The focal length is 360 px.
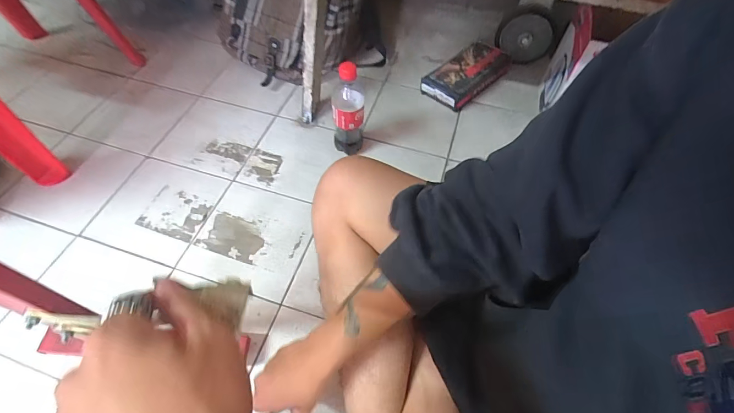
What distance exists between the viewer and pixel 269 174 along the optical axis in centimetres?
72.4

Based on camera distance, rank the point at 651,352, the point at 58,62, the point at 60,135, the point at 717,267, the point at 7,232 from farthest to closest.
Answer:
1. the point at 58,62
2. the point at 60,135
3. the point at 7,232
4. the point at 651,352
5. the point at 717,267

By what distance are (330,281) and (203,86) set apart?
597 millimetres

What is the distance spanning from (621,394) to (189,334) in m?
0.31

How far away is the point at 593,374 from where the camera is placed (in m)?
0.29

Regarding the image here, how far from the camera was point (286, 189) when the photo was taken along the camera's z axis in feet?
2.33

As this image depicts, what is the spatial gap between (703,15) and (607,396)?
26.7 cm

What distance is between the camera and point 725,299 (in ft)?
0.78

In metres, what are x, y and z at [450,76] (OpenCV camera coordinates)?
(0.190, -0.294, 0.824)

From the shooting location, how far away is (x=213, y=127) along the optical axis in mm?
769

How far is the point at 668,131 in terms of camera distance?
0.21m

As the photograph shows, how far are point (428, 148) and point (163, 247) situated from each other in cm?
54.2

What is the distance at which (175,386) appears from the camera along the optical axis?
16.4 centimetres

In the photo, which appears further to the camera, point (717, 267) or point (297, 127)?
point (297, 127)

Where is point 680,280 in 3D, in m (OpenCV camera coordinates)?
(0.213, 0.050, 0.248)

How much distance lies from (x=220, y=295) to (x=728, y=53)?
0.31 metres

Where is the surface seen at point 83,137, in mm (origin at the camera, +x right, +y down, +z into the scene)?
(-571, -138, 735)

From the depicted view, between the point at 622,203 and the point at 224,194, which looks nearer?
the point at 622,203

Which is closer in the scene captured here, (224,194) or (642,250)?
(642,250)

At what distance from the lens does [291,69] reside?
80.2 centimetres

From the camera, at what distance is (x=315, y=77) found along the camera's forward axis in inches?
29.21

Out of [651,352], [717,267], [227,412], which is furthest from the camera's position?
[651,352]

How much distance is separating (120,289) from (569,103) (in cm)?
65.9
